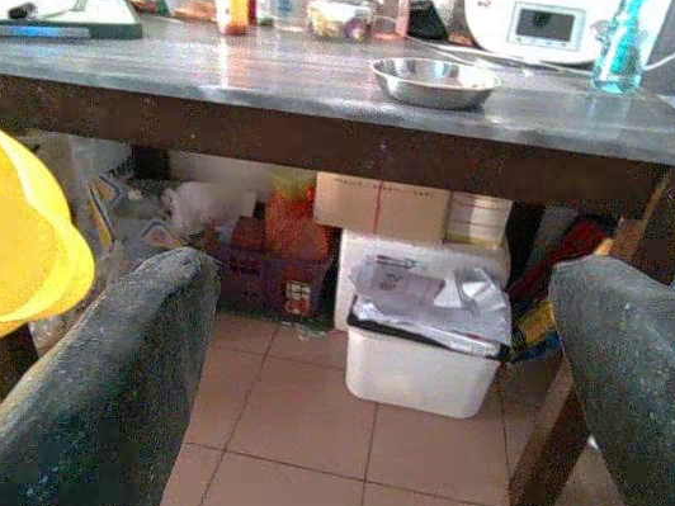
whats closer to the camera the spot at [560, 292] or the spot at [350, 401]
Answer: The spot at [560, 292].
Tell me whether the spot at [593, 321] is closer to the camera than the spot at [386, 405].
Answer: Yep.
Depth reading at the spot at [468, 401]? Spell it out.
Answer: One hundred seven centimetres.
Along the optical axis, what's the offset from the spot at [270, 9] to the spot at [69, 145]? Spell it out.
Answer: Twenty centimetres.
